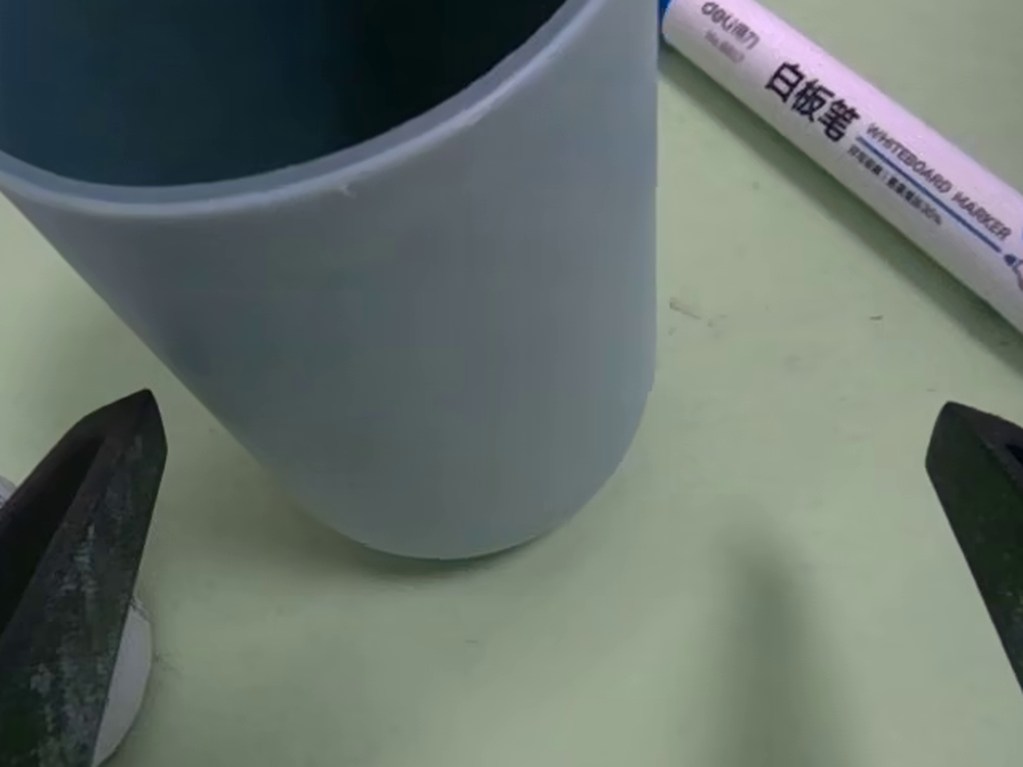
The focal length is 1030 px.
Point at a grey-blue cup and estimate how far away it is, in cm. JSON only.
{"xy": [291, 85], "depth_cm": 14.9}
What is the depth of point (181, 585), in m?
0.185
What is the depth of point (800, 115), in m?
0.186
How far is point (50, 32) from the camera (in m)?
0.116
